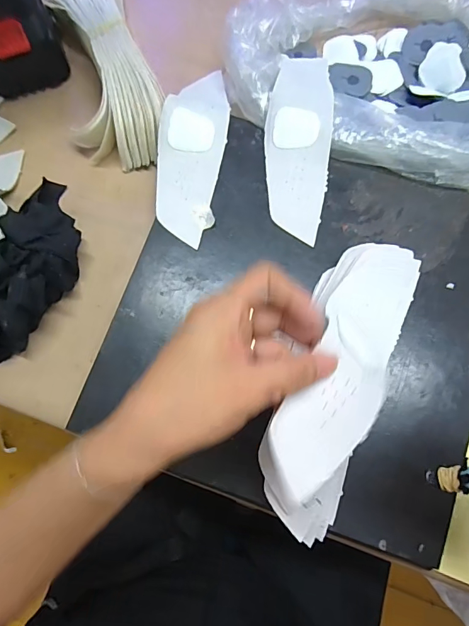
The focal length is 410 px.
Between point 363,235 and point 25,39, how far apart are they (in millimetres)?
337

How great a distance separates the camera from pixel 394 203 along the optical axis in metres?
0.360

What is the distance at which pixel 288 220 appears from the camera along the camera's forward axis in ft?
1.169

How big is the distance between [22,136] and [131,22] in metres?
0.161

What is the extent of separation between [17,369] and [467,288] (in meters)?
0.383

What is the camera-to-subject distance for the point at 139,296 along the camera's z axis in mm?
342

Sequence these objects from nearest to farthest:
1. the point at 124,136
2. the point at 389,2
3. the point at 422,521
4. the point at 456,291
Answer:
the point at 422,521
the point at 456,291
the point at 124,136
the point at 389,2

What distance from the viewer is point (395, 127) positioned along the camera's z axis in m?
0.351

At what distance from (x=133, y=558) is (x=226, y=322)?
0.351 m

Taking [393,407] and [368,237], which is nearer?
[393,407]

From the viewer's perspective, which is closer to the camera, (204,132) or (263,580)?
(204,132)

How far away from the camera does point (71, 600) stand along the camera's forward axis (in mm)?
380

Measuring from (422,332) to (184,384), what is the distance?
227 mm

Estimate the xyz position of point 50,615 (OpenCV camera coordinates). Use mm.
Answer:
(-174, 287, 368)

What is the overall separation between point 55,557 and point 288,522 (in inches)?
6.05

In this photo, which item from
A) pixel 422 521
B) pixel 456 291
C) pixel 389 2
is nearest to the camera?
pixel 422 521

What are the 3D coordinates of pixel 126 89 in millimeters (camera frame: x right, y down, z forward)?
(-91, -190, 370)

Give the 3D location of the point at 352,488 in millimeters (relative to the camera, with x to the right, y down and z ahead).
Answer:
(89, 133, 296)

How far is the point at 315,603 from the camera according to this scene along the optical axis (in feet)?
1.371

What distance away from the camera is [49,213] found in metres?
0.353

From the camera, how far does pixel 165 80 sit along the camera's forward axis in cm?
41.8

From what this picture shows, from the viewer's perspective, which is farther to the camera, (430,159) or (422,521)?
(430,159)

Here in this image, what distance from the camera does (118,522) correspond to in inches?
16.89
